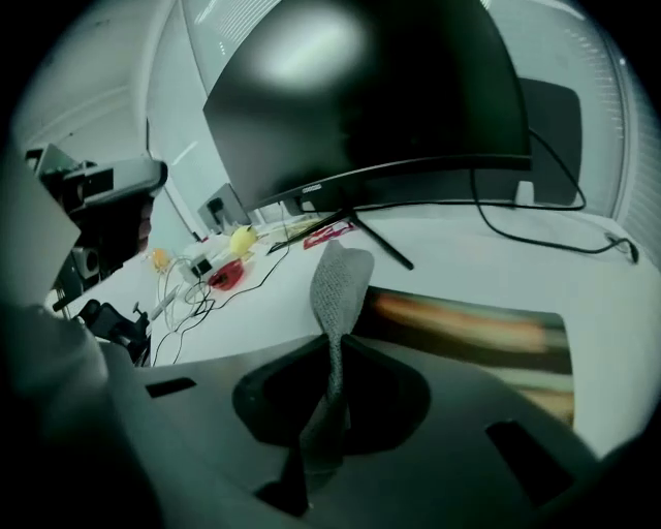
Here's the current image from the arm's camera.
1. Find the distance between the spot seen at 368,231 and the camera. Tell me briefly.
Looks like 27.4 cm.
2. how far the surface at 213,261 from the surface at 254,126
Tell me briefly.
I'd say 39.8 cm.
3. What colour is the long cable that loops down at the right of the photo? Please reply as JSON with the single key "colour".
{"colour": "black"}
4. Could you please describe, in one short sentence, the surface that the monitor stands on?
It stands on a smooth white desk or tabletop.
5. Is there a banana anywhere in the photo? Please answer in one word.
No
